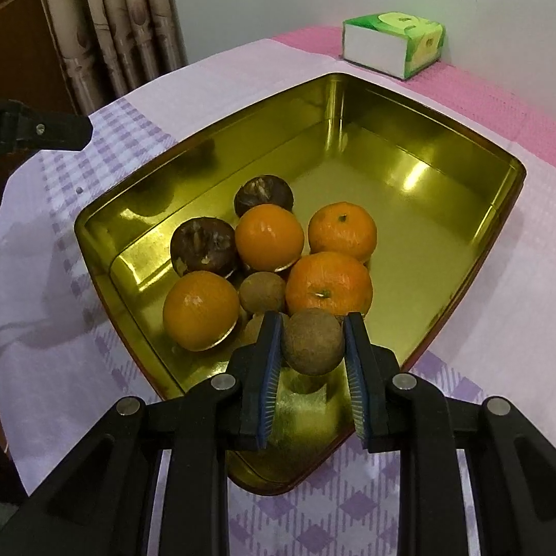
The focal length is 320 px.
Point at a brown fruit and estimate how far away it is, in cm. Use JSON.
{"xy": [314, 341], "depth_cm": 10.4}
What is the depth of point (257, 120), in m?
0.216
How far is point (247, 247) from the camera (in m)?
0.158
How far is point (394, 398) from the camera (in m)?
0.074
